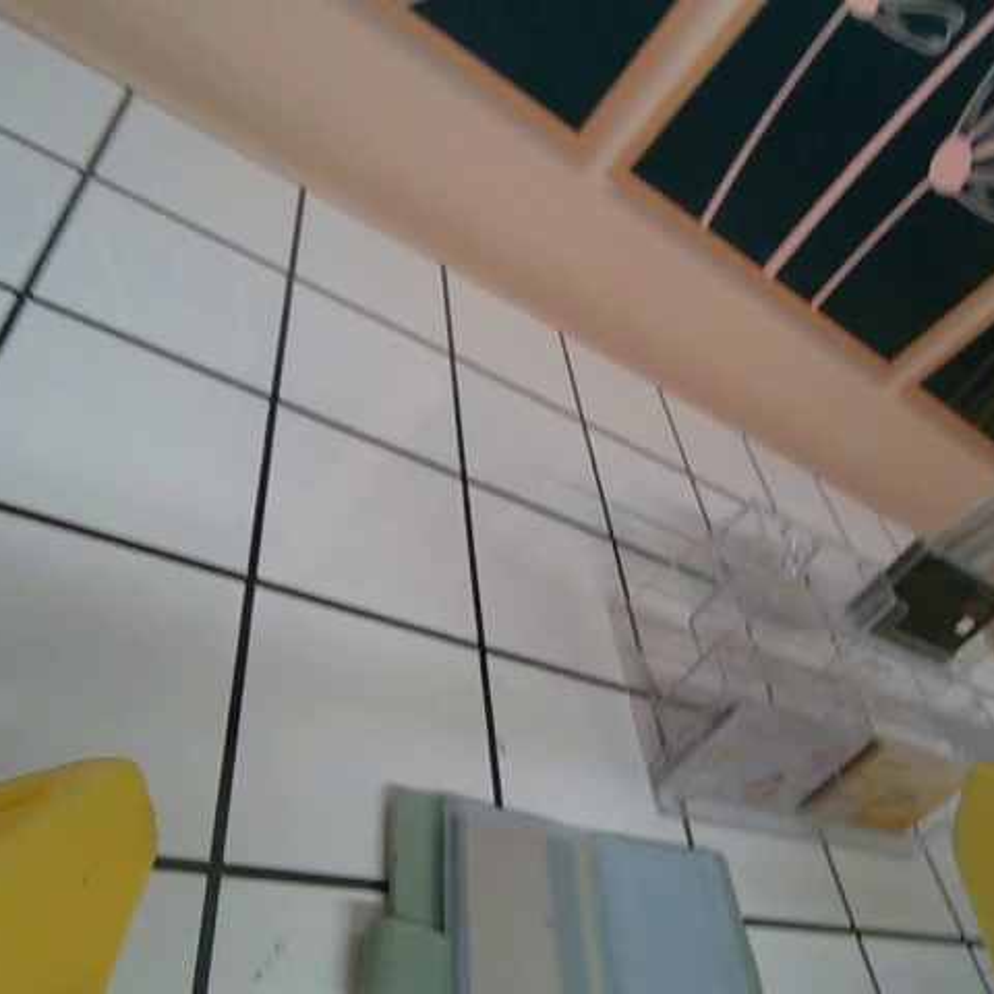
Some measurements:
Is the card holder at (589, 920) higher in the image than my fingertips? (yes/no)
no
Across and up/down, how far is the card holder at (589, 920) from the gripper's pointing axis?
right: 14 mm, down: 178 mm
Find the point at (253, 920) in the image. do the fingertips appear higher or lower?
higher
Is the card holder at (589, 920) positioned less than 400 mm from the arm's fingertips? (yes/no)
yes
